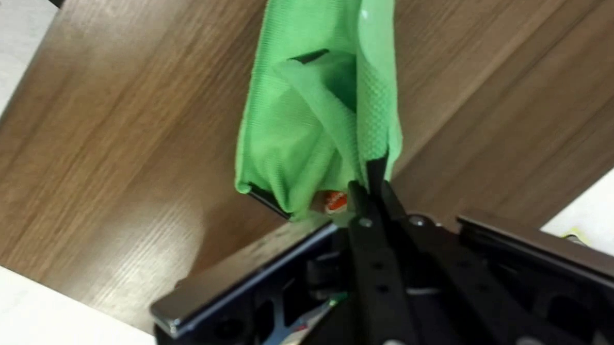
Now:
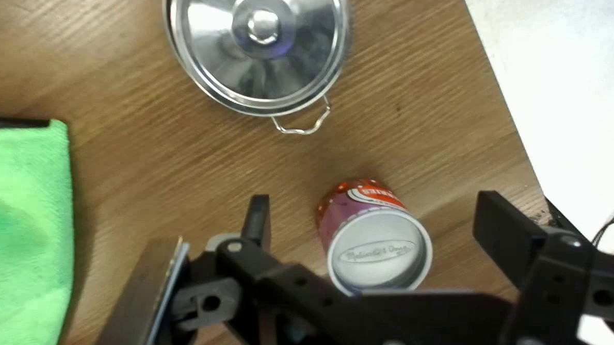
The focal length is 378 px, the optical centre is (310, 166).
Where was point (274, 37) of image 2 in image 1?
out of view
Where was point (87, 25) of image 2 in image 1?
out of view
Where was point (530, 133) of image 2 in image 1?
out of view
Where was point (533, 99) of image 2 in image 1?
out of view
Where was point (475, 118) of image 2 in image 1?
out of view
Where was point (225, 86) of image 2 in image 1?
out of view
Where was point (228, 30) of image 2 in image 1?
out of view
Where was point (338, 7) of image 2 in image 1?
out of view
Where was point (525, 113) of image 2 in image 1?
out of view
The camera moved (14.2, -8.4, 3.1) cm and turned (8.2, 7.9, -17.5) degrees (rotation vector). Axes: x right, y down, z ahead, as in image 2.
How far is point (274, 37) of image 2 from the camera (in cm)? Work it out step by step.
Same point in image 1: out of view, so can't triangulate
Estimated depth ≈ 22.0 cm
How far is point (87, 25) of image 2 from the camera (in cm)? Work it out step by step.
Same point in image 1: out of view, so can't triangulate
Estimated depth ≈ 22.9 cm
